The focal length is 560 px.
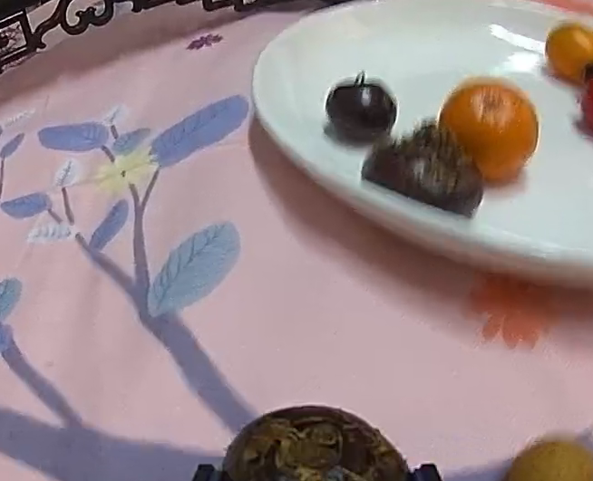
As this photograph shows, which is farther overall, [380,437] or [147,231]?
[147,231]

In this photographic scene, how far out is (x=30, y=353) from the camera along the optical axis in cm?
17.9

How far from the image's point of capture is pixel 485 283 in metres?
0.186

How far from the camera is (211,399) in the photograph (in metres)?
0.160

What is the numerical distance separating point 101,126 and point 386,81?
15.6cm

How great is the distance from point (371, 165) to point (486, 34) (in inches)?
7.62

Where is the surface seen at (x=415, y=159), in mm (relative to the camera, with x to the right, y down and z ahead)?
(40, -28, 187)

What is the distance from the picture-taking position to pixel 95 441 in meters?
0.152

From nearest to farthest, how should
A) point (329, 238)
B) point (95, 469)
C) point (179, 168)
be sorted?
point (95, 469), point (329, 238), point (179, 168)

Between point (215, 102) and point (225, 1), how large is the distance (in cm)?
14.8

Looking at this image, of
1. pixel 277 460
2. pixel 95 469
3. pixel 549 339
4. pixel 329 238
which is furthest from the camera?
pixel 329 238

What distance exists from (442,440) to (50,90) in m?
0.329

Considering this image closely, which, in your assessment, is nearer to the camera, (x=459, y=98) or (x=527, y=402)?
(x=527, y=402)

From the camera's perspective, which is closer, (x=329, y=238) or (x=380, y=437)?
(x=380, y=437)

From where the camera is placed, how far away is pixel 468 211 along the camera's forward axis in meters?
0.186

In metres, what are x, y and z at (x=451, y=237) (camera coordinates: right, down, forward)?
(0.046, -0.002, 0.162)

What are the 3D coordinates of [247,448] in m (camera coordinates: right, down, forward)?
(-0.011, 0.043, 0.110)

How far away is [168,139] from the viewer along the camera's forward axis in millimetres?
266

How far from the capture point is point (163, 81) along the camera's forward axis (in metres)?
0.332

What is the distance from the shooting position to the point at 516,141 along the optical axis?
0.204 meters

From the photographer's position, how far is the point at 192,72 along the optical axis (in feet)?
1.106

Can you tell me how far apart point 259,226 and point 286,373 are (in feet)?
0.220

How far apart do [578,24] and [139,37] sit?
0.309 m
